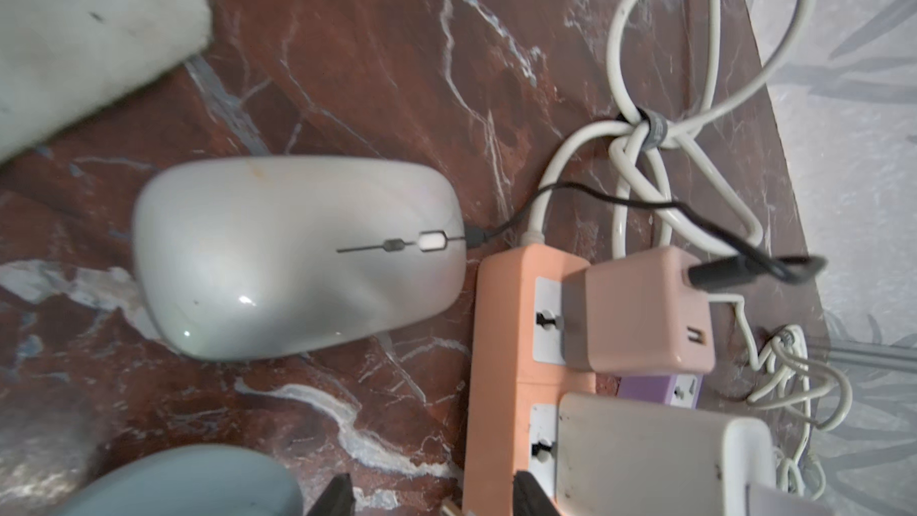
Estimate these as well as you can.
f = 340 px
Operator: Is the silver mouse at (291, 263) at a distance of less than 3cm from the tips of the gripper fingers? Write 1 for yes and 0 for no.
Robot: 0
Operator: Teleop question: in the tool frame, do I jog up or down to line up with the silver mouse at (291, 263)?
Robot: up
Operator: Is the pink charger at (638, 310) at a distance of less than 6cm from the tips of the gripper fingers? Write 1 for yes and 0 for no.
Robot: 0
